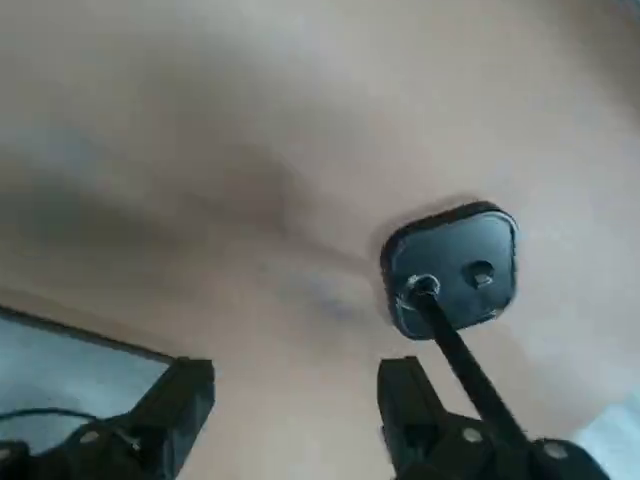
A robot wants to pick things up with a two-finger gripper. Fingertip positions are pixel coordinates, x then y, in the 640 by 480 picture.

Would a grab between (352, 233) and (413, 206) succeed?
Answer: No

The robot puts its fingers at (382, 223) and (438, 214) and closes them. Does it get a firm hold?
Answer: No

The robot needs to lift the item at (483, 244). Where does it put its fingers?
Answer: [[450, 393], [521, 376]]

